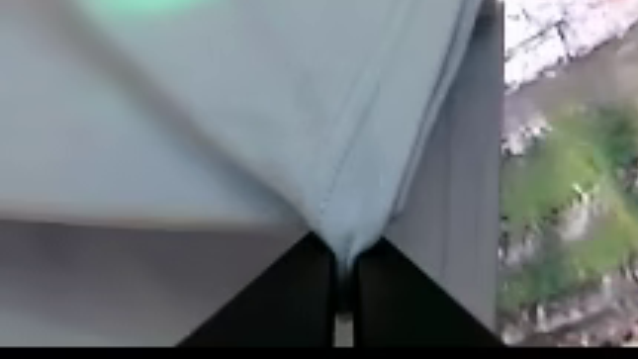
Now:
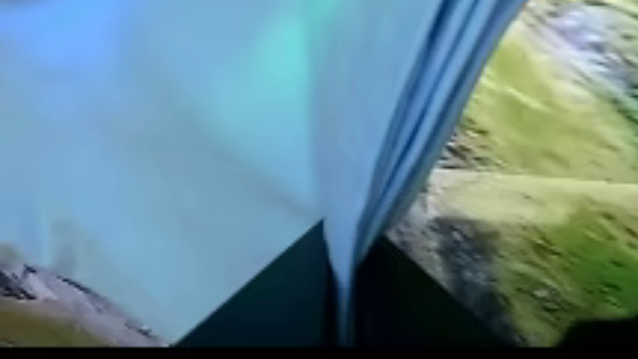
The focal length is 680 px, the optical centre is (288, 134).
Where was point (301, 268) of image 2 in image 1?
on the gripper
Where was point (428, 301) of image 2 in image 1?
on the gripper
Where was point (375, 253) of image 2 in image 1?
on the gripper
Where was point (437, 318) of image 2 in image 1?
on the gripper
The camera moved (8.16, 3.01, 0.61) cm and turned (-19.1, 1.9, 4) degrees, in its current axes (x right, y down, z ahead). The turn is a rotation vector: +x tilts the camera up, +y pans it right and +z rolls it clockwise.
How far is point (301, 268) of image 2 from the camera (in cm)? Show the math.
Same point in image 1: it moves with the camera, so can't triangulate
Depth ≈ 13.2 cm
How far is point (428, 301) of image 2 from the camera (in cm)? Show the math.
Same point in image 1: it moves with the camera, so can't triangulate
Depth ≈ 11.8 cm
